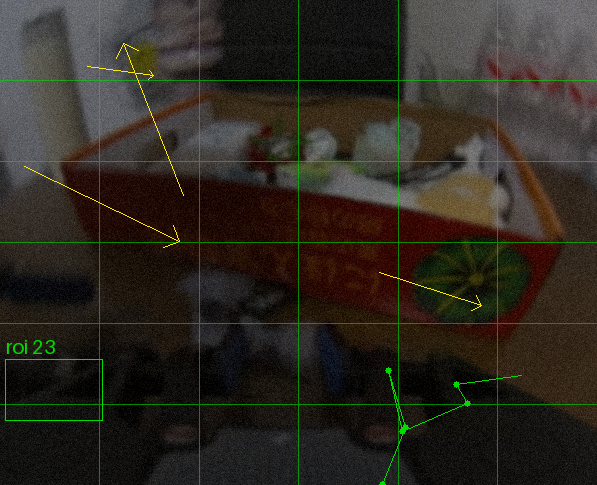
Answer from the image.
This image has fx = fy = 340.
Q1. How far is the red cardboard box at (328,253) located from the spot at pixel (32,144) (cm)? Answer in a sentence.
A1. The estimated distance from the spot at pixel (32,144) to the red cardboard box at (328,253) is 142.9 cm.

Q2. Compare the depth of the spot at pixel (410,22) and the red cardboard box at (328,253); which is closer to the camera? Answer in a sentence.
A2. Of the spot at pixel (410,22) and the red cardboard box at (328,253), the lower depth value goes to the red cardboard box at (328,253).

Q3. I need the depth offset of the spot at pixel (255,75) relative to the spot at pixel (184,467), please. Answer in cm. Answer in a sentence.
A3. Seen from the camera, the spot at pixel (255,75) lies further off than the spot at pixel (184,467) by about 40.3 cm.

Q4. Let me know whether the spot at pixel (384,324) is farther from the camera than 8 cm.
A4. yes

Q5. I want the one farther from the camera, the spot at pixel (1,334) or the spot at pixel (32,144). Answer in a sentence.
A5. As for the spot at pixel (1,334) and the spot at pixel (32,144), the farther away is the spot at pixel (32,144).

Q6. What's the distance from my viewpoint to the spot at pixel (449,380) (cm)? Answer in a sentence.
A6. The spot at pixel (449,380) appears at a camera distance of 7.4 cm.

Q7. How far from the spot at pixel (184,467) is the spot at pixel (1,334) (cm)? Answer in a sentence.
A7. Going straight from the spot at pixel (1,334) to the spot at pixel (184,467) covers 22.7 cm.

